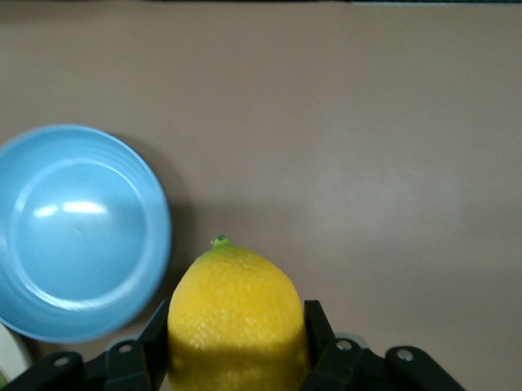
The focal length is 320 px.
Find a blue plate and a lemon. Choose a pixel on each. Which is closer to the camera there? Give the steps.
Blue plate: at (86, 217), depth ≈ 30.5 cm
Lemon: at (236, 323), depth ≈ 11.4 cm
Depths: 11.4 < 30.5
Closer to the camera: lemon
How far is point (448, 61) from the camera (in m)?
0.306
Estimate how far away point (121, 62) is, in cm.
31.8
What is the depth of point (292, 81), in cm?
31.1
